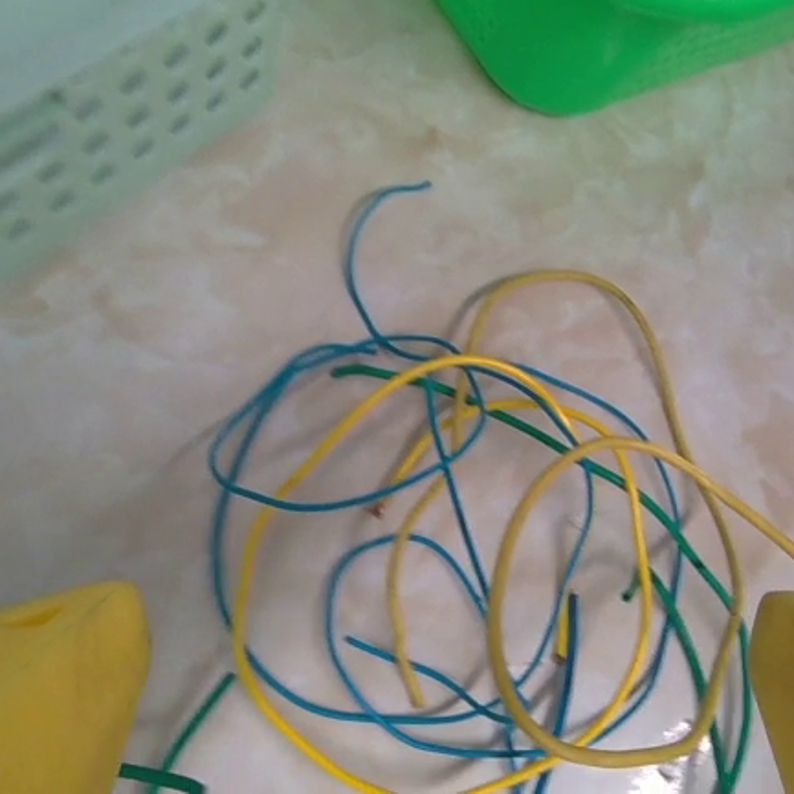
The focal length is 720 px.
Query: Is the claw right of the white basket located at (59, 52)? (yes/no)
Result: yes
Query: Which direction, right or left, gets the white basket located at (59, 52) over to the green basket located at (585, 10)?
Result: right
